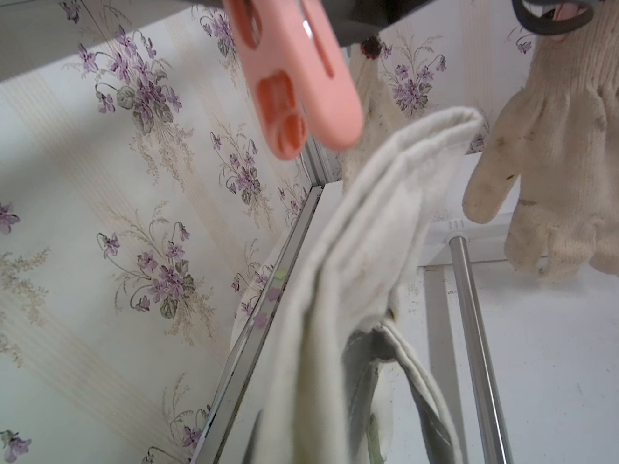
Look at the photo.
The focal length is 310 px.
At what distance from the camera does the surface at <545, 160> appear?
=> Approximately 252 mm.
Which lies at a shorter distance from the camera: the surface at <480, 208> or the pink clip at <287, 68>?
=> The pink clip at <287, 68>.
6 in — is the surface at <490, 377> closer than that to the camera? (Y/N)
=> N.
